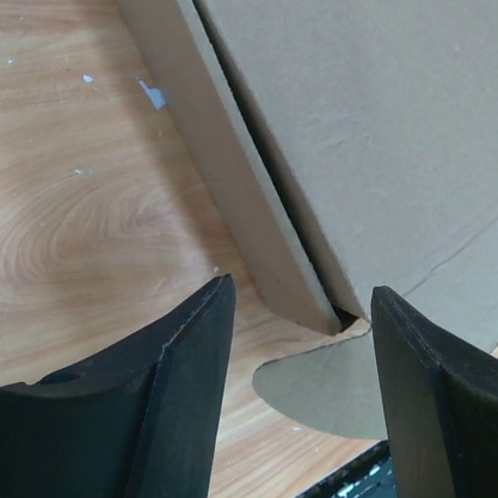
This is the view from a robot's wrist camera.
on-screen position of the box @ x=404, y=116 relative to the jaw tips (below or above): Above.
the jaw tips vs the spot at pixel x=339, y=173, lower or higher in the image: Lower.
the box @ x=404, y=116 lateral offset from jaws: 41 millimetres to the right.
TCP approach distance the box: 81 millimetres.
